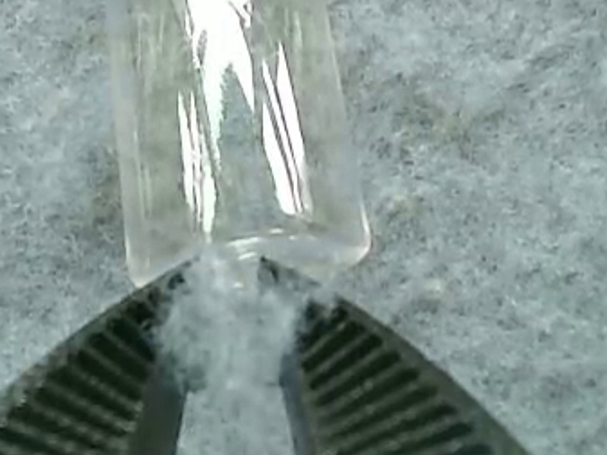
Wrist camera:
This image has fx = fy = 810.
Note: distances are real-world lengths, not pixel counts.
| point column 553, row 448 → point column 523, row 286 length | 2.9 centimeters |
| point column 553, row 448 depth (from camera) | 15.4 centimeters |
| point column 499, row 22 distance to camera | 17.5 centimeters |
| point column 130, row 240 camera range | 16.4 centimeters |
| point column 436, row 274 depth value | 16.2 centimeters |
